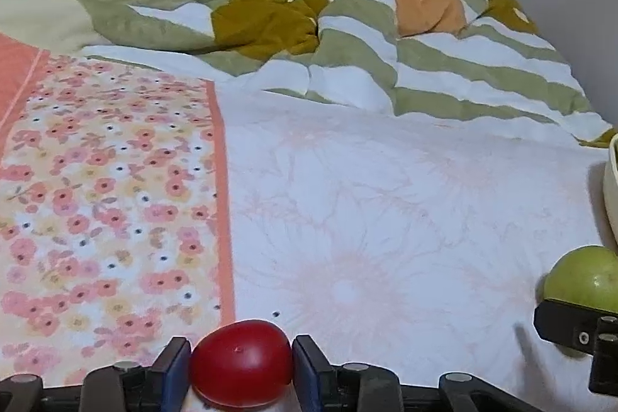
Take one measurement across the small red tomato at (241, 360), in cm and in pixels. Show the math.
Real size ≈ 3.1 cm
Edges: (241, 320), (241, 410)
Size in pixels = 410 − 320 = 90 px
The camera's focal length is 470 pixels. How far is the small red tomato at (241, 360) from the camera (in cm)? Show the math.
Depth = focal length × real size ÷ size in pixels = 470 × 3.1 ÷ 90 = 16.2 cm
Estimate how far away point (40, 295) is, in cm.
17.0
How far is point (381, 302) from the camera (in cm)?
19.8
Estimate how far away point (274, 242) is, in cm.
20.4
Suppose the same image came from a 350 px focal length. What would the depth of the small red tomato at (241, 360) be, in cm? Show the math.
Depth = focal length × real size ÷ size in pixels = 350 × 3.1 ÷ 90 = 12.1 cm
